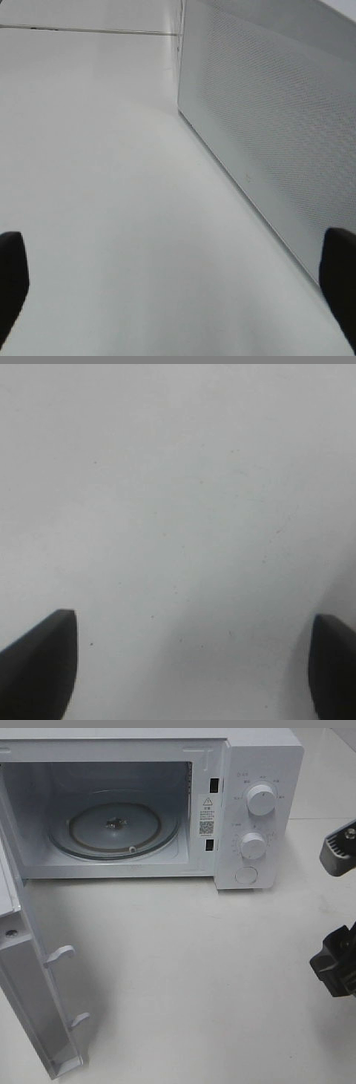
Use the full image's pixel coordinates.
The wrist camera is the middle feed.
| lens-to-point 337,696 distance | 4.1 in |
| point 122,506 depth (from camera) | 10.5 in |
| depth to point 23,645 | 3.7 in |
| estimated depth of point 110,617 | 10.1 in |
